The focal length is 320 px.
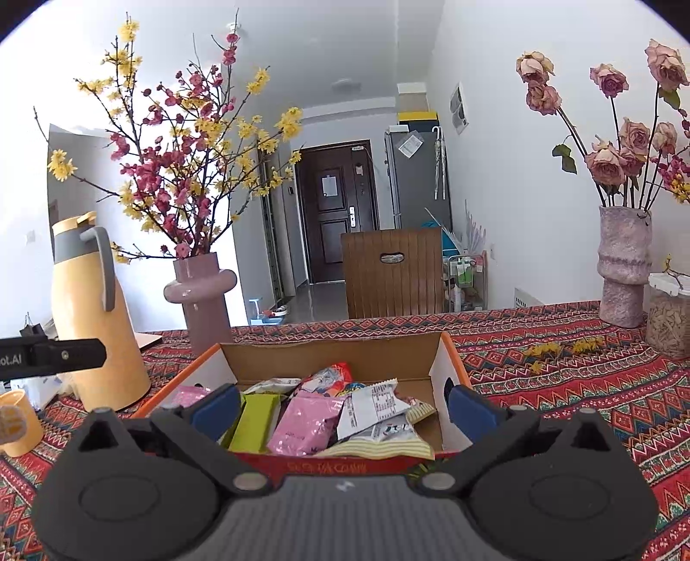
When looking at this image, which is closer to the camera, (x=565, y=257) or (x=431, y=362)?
(x=431, y=362)

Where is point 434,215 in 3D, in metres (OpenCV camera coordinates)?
(0.860, -0.921, 2.926)

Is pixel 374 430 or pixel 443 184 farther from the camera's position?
pixel 443 184

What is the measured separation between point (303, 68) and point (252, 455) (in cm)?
374.2

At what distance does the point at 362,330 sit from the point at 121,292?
45.8cm

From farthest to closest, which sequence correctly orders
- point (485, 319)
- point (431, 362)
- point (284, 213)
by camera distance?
point (284, 213) > point (485, 319) > point (431, 362)

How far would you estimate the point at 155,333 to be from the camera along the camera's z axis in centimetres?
78.7

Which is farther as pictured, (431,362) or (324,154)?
(324,154)

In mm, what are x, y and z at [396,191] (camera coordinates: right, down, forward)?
(485, -1153, 2925)

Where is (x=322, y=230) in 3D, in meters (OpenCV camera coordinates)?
(-0.358, -1.231, 4.790)

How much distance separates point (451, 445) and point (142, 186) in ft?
1.77

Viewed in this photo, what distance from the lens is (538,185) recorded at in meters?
1.05

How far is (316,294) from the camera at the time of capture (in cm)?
431.2

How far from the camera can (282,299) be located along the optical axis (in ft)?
12.74

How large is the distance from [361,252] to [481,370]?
876 millimetres

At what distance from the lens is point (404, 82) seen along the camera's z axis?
305.3cm

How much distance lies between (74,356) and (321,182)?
4.84m

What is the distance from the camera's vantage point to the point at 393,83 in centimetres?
312.4

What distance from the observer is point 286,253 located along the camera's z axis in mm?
3953

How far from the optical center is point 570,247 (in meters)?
0.90

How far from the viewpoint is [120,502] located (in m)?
0.04

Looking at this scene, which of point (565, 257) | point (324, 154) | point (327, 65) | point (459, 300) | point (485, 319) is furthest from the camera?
point (324, 154)

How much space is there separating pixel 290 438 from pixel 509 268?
1577 mm
